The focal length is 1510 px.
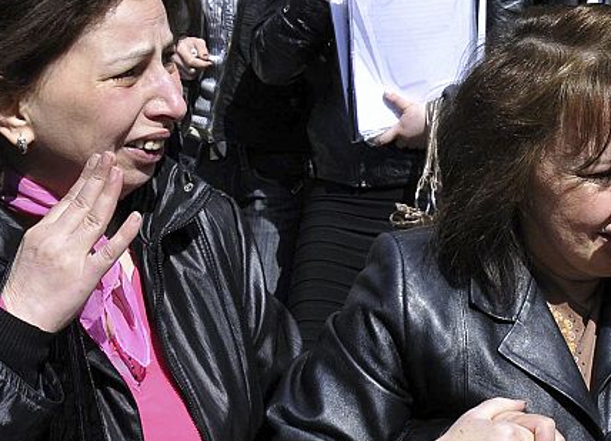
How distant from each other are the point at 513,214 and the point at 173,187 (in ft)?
1.89

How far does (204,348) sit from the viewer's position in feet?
7.94

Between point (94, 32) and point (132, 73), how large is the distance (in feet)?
0.28

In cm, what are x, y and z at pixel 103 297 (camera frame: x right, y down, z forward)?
(-31, 12, 235)

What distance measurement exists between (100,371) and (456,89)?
0.71m

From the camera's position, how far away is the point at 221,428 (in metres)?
2.37

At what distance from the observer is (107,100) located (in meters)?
2.35

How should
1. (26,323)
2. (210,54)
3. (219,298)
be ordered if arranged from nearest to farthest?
(26,323)
(219,298)
(210,54)

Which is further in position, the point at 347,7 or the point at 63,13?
the point at 347,7

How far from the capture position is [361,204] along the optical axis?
4334mm

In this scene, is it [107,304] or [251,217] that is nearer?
[107,304]

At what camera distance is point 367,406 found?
2238 mm

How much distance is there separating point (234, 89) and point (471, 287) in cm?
274

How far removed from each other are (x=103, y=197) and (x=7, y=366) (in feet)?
0.86

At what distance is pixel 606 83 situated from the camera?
2.18m

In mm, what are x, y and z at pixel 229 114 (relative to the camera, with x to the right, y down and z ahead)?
(-248, -344, 4904)

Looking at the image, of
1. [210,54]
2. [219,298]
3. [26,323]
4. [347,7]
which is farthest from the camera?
[210,54]

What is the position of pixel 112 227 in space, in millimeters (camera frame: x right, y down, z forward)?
(-315, 11, 2463)

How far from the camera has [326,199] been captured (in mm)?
4406

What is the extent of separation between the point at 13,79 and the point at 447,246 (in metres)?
0.72

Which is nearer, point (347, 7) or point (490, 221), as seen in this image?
point (490, 221)

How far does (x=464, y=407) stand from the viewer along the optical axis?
2.22 metres

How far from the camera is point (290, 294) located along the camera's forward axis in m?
4.37
